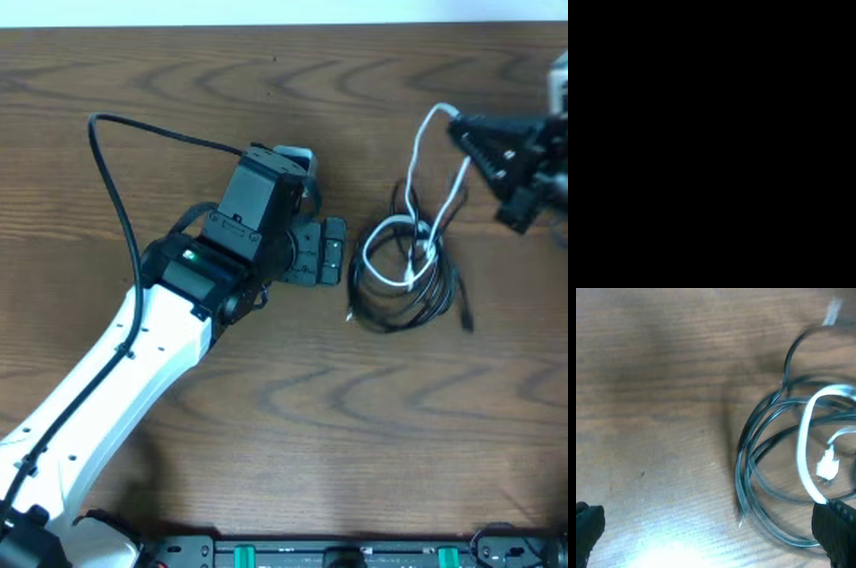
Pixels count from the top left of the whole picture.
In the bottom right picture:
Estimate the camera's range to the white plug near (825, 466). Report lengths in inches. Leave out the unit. 11.5
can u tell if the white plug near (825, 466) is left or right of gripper right
